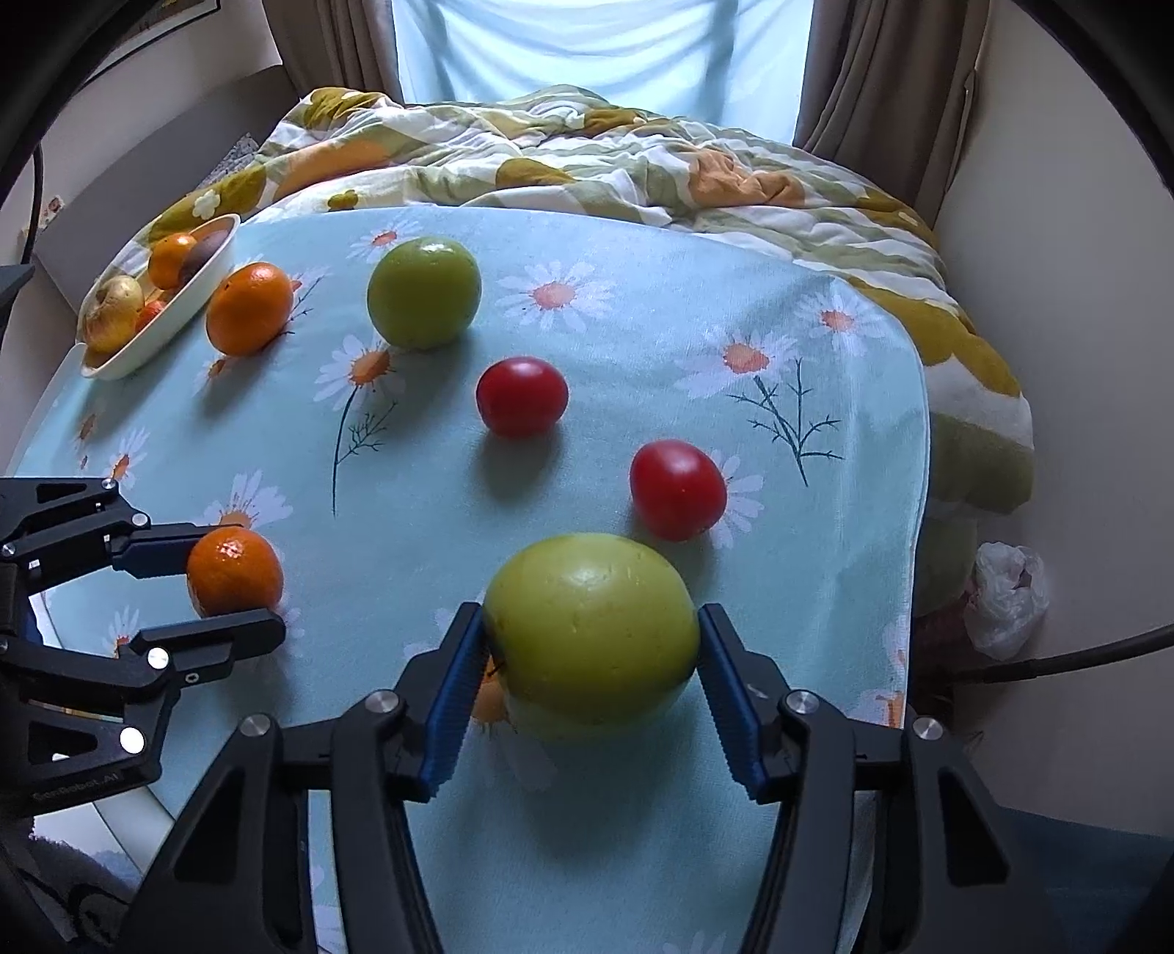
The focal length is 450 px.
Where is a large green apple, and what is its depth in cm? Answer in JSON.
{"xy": [591, 635], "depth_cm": 9.2}
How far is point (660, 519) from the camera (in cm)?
14.0
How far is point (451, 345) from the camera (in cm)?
19.6
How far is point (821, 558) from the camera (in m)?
0.147
